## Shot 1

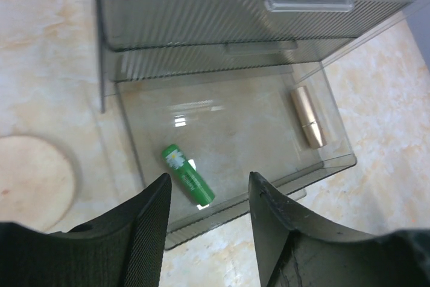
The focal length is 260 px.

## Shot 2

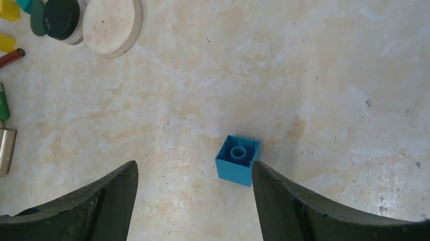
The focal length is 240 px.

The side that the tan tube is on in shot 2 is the left.
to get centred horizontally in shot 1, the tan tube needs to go left.
